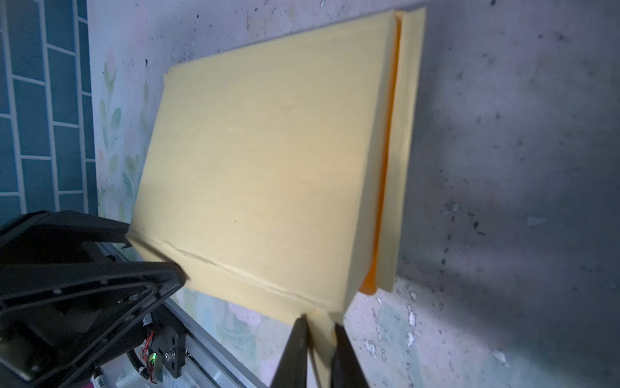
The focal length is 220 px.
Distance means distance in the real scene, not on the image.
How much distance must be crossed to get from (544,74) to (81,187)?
0.709 m

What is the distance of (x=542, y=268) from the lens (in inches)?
3.74

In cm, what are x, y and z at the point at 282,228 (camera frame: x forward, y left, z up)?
(9.0, 1.4, -1.0)

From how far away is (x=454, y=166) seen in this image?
0.360 ft

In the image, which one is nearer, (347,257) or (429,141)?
(347,257)

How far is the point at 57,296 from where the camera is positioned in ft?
0.329

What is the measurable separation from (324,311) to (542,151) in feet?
0.359

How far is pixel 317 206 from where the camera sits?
8.4 centimetres

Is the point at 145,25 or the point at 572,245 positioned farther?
the point at 145,25

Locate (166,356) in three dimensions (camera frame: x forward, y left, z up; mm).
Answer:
(279, 191, -183)

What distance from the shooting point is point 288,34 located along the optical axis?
158 mm

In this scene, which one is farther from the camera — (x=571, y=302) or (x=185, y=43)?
(x=185, y=43)

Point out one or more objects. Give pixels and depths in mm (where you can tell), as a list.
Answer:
- lid (261,151): 101 mm
- orange slit (386,168)

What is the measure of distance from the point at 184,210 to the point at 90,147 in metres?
0.551

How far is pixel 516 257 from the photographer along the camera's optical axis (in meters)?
0.099

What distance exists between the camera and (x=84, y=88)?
1.468ft

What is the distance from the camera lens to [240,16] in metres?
0.183

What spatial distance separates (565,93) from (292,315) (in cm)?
13.9
